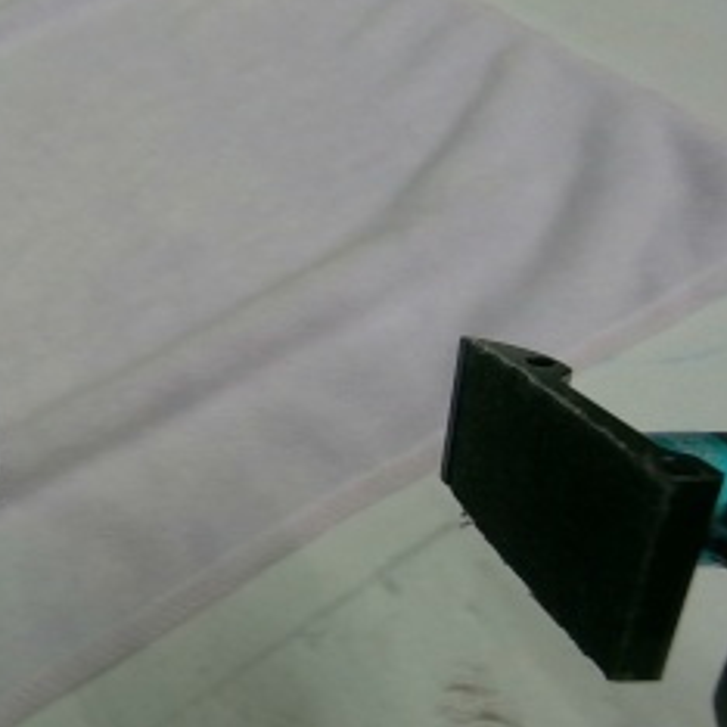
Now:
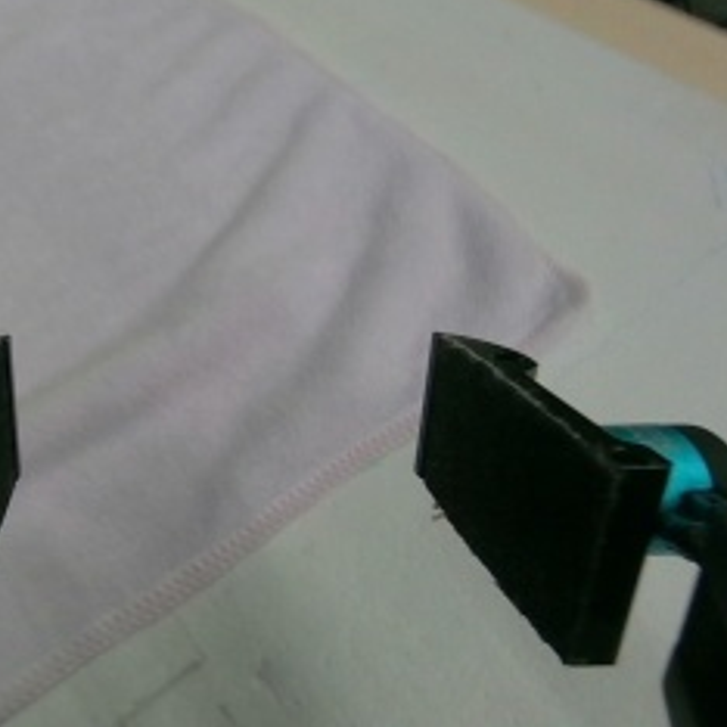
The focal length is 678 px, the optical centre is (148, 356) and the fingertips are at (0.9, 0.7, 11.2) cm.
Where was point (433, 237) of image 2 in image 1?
[650, 160]
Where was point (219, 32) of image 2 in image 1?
out of view
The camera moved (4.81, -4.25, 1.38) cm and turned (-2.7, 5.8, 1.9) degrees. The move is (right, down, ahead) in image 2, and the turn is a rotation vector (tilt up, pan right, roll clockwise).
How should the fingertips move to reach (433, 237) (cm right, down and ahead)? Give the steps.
Same point in image 1: (650, 160)
Lens distortion: small
Corrected for the turn = (650, 160) rotated by (2.7, -5.8, -1.9) degrees = (550, 124)
Parallax in x = 550 − 433 = 117 px
Pixels from centre = 550 − 148 = 402 px
Depth = (focal length × move right − pixels from centre × move ahead) ÷ parallax = (678 × 4.81 − 402 × 1.38) ÷ 117 = (3261.18 − 554.76) ÷ 117 = 2706.42 ÷ 117 = 23.1 cm
Right of the camera = (x − centre x) × depth ÷ focal length = (433 − 148) × 23.1 ÷ 678 = 9.7 cm
Down from the camera = (y − centre y) × depth ÷ focal length = (237 − 356) × 23.1 ÷ 678 = -4.1 cm
From the fingertips = (right, down, depth) − fingertips = (9.7, -4.1, 23.1) − (0.9, 0.7, 11.2) = (8.8, -4.8, 11.9) cm
Would closing now pinch that exact spot? no
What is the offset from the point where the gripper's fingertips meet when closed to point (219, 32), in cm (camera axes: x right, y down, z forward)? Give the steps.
Same point in image 1: out of view, so can't triangulate
Depth by eye ≈ 28.8 cm
Right of the camera = (x − centre x) × depth ÷ focal length = (219 − 148) × 28.8 ÷ 678 = 3.0 cm
Down from the camera = (y − centre y) × depth ÷ focal length = (32 − 356) × 28.8 ÷ 678 = -13.8 cm
From the fingertips = (right, down, depth) − fingertips = (3.0, -13.8, 28.8) − (0.9, 0.7, 11.2) = (2.1, -14.5, 17.6) cm
Would closing now pinch that exact spot? no
